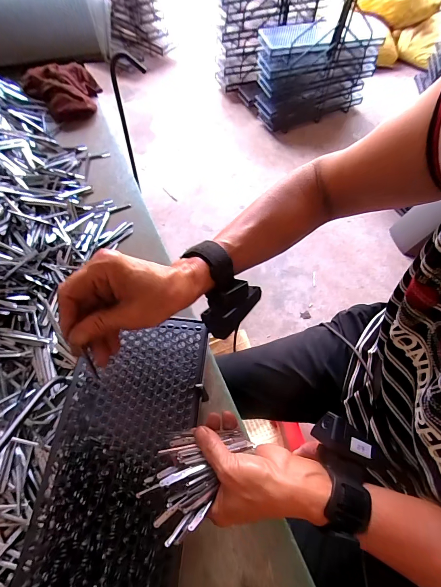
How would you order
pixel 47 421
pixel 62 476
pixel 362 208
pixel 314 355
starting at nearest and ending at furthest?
pixel 62 476 → pixel 362 208 → pixel 47 421 → pixel 314 355

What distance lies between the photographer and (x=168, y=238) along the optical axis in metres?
1.31

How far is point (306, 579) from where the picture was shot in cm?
30.3

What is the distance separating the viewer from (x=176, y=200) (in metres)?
1.37

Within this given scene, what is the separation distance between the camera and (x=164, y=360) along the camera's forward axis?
366mm

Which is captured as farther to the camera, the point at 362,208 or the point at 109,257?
the point at 362,208

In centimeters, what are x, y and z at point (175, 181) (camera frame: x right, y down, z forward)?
(-19.0, -48.0, 144.3)

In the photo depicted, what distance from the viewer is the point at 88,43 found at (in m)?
0.79

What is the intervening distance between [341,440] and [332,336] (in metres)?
0.25

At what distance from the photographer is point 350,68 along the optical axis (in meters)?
1.52

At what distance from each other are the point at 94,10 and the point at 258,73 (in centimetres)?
95.8

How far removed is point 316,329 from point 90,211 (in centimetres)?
44.9

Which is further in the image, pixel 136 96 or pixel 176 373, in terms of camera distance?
pixel 136 96

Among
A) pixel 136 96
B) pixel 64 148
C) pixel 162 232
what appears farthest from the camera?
pixel 136 96

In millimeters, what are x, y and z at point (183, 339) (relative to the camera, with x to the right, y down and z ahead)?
(-44, 61, 378)

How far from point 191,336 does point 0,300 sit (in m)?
0.27

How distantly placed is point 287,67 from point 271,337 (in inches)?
46.59

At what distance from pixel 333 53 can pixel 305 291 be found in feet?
3.55

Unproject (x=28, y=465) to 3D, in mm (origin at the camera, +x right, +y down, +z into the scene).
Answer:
(-228, 210, 359)

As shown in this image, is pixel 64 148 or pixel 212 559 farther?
pixel 64 148

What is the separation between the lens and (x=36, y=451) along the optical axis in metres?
0.37

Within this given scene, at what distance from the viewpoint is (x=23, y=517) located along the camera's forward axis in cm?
32.9

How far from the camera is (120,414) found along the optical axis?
33.4cm
